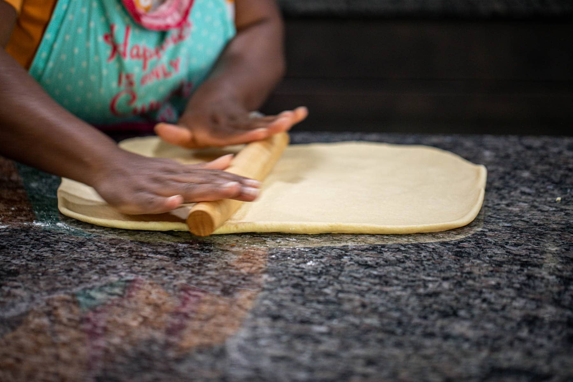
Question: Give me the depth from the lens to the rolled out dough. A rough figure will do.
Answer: ~0.86 meters

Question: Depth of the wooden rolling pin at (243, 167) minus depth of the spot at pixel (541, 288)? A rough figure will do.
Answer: ~0.18 meters

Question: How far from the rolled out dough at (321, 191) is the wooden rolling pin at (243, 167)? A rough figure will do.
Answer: ~0.09 meters

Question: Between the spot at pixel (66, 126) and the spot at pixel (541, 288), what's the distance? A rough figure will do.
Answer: ~0.47 meters

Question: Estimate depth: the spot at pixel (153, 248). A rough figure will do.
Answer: ~0.75 meters

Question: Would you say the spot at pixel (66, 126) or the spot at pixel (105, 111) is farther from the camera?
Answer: the spot at pixel (105, 111)

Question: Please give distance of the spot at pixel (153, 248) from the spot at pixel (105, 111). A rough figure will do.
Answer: ~0.37 meters

